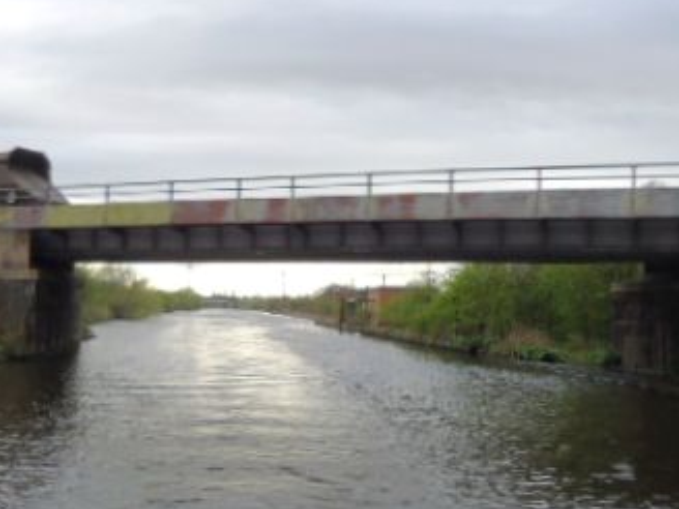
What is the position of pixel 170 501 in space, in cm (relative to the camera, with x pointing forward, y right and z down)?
(1354, -235, 345)

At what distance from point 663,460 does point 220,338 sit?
56552mm

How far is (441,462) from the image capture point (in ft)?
57.2

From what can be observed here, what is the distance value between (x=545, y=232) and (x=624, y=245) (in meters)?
2.61

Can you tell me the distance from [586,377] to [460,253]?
8.02 m

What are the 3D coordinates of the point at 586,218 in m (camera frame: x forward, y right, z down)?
(31.65, 8.10, -1.18)

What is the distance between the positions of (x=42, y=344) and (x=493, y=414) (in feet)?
83.3

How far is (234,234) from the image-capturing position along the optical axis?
37.9m

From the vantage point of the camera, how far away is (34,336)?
42.0m

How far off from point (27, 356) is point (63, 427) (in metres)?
21.7

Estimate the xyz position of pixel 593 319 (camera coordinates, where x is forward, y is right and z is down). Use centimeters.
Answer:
(5154, 1352, 348)

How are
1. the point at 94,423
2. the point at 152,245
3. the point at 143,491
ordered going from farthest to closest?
1. the point at 152,245
2. the point at 94,423
3. the point at 143,491

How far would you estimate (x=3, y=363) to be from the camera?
37457mm

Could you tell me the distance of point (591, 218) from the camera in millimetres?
31633

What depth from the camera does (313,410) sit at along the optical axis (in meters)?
25.0

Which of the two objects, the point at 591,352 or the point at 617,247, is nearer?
the point at 617,247

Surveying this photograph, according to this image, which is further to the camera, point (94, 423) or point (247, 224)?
point (247, 224)

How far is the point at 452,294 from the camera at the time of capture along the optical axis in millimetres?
64125

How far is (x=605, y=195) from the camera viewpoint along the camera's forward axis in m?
31.5

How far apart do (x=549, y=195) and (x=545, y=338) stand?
23830 mm

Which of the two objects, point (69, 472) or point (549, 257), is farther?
point (549, 257)

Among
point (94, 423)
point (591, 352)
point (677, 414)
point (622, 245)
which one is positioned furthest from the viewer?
point (591, 352)

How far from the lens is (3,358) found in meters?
38.2
